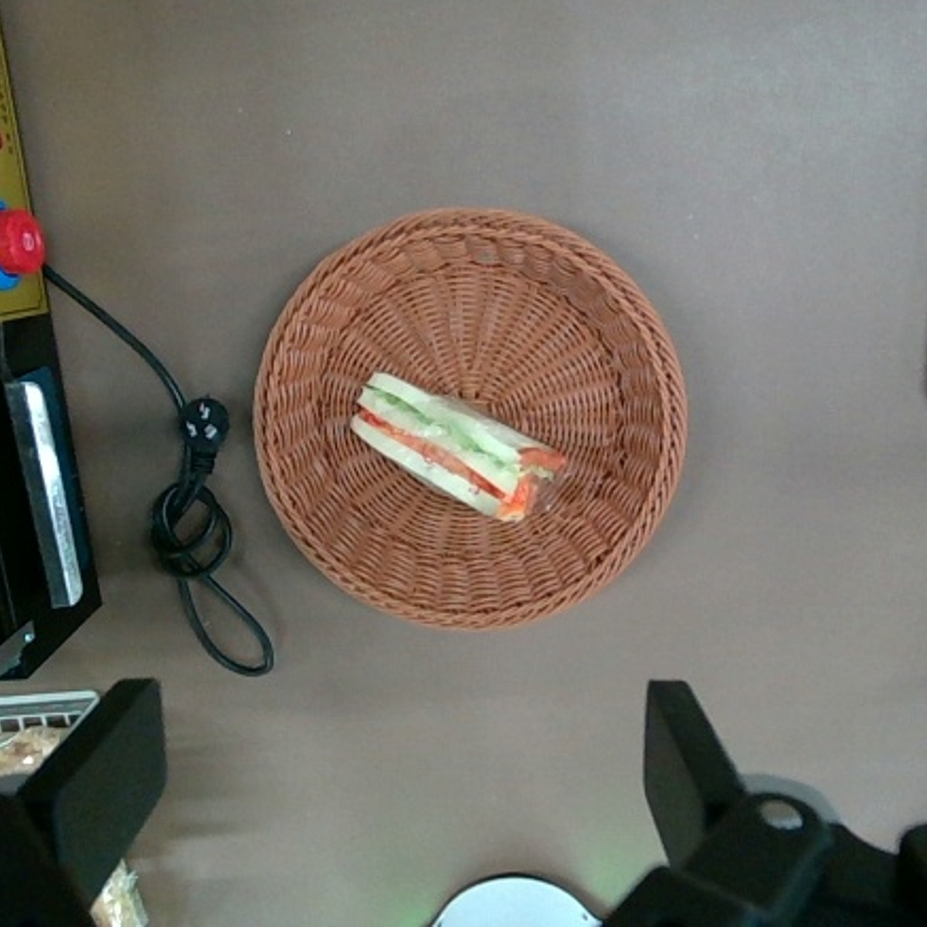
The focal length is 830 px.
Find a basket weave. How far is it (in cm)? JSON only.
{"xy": [497, 310], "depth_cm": 57.5}
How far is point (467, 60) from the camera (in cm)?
55.2
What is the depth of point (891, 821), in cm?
68.7
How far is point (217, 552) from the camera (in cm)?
63.8
